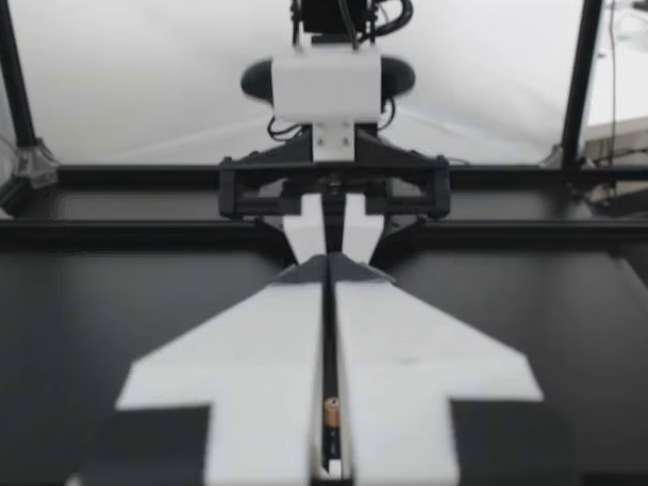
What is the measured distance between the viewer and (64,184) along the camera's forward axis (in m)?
0.92

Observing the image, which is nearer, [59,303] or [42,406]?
[42,406]

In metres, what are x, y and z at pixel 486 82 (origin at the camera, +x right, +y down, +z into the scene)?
(0.220, -0.218, 0.914)

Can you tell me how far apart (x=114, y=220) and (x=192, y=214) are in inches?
3.67

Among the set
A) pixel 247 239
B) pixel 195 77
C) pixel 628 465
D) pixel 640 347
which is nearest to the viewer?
pixel 628 465

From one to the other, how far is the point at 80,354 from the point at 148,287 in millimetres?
110

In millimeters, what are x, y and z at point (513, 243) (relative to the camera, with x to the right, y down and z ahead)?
(209, 0, 745)

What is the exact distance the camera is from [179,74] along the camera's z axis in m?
0.92

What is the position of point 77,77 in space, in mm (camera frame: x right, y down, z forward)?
(-333, -225, 921)

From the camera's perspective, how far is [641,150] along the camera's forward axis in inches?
39.19

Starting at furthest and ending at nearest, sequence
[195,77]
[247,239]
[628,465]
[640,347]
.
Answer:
1. [195,77]
2. [247,239]
3. [640,347]
4. [628,465]

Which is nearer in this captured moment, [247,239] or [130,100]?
[247,239]

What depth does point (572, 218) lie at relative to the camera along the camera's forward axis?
2.611ft

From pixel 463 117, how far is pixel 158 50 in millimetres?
422

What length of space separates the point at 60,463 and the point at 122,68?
1.911 ft

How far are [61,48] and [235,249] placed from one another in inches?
15.55

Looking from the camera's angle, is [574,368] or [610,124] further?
[610,124]

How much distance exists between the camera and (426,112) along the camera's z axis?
3.063ft

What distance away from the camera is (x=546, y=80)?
0.91 metres

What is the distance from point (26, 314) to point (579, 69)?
2.393 ft

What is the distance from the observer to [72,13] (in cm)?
87.6

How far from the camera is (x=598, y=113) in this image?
1.00 meters

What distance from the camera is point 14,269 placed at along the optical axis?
72.7cm
